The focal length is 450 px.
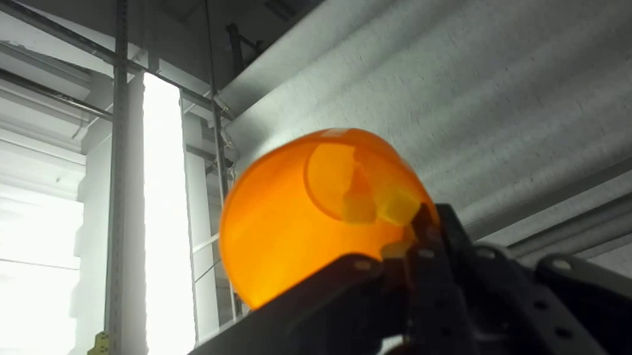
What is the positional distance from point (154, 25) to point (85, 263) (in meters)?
1.314

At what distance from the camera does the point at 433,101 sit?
4.820ft

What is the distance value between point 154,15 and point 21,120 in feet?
2.850

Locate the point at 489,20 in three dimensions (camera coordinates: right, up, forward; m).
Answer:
(0.557, 0.506, 1.425)

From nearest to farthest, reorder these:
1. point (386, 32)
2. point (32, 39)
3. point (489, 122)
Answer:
point (489, 122) → point (386, 32) → point (32, 39)

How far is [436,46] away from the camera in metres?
1.526

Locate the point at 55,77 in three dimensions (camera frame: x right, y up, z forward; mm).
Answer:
(-1267, 489, 2304)

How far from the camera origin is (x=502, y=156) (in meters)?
1.265

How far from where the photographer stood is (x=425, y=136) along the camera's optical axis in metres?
1.450

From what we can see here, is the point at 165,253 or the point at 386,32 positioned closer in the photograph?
the point at 165,253

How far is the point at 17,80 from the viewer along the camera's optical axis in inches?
83.52

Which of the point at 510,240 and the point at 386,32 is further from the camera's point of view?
the point at 386,32

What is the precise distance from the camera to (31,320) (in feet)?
5.901

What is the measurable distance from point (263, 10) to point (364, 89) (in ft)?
5.846

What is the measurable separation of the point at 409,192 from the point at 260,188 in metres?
0.059

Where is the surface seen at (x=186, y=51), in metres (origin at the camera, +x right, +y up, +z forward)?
(-0.700, 0.688, 2.514)

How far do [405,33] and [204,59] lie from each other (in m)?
1.364

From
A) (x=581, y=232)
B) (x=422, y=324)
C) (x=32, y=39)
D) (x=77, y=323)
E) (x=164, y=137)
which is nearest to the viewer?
(x=422, y=324)

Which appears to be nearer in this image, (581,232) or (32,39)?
(581,232)

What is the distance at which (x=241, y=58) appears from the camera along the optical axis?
2.665m

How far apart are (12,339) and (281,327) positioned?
2.053 metres

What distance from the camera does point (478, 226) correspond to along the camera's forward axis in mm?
1259

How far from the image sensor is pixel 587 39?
1.206 metres
